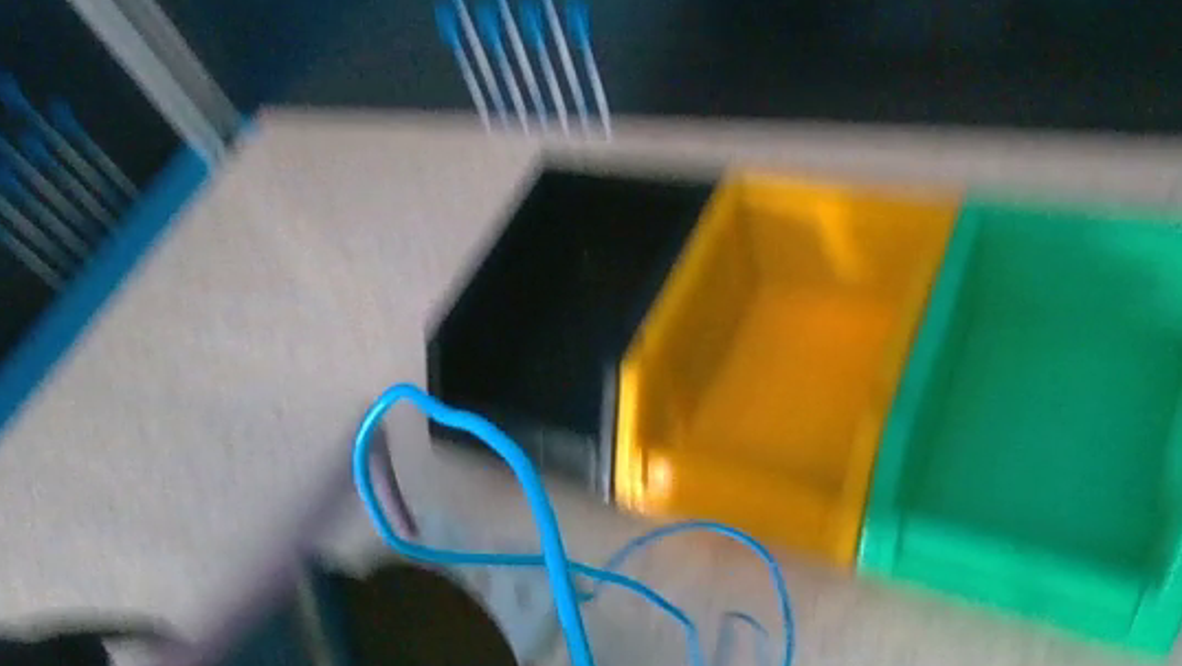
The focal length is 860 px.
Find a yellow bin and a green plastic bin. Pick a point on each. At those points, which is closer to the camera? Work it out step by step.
Yellow bin: pixel (761, 365), depth ≈ 48.0 cm
Green plastic bin: pixel (1055, 480), depth ≈ 39.8 cm
Compare the depths: 39.8 < 48.0
Closer to the camera: green plastic bin
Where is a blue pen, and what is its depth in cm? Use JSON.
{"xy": [488, 23], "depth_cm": 61.3}
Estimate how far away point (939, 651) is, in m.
0.376
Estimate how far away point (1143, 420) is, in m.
0.401
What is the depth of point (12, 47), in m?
0.686
